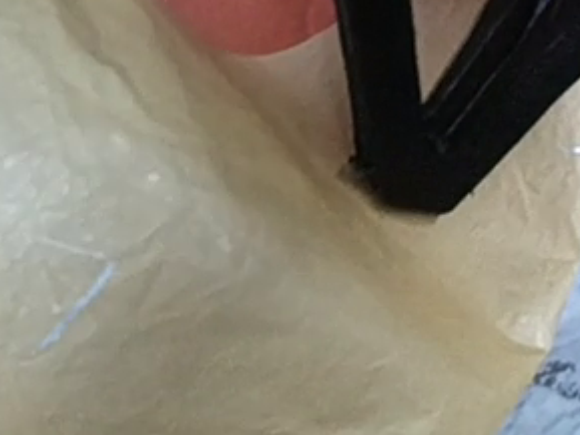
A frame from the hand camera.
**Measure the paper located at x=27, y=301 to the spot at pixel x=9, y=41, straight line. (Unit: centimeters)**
3.8

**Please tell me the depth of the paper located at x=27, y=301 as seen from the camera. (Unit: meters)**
0.089

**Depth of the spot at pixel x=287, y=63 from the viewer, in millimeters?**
157

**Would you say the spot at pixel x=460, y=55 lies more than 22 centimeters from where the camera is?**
no

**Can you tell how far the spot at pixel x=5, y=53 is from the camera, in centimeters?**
9.0

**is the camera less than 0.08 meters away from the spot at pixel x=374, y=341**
no

